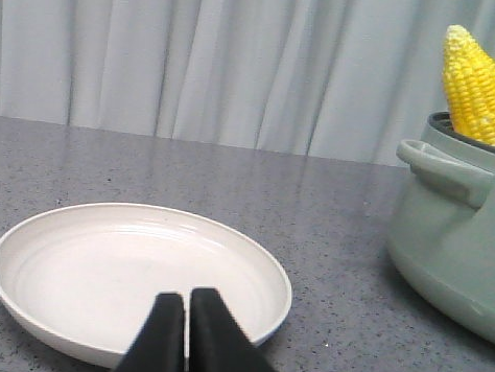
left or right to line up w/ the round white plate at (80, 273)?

Left

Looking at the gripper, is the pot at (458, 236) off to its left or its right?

Right

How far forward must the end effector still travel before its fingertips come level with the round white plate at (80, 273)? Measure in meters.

~0.218 m

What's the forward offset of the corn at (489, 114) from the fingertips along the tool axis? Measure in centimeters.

~25.8 cm

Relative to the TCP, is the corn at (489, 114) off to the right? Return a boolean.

True

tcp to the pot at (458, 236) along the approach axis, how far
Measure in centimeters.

~21.5 cm

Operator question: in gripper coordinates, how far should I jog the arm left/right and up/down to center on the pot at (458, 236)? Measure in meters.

0.191 m right / 0.086 m down

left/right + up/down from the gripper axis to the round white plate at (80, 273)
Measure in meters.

0.068 m left / 0.114 m down

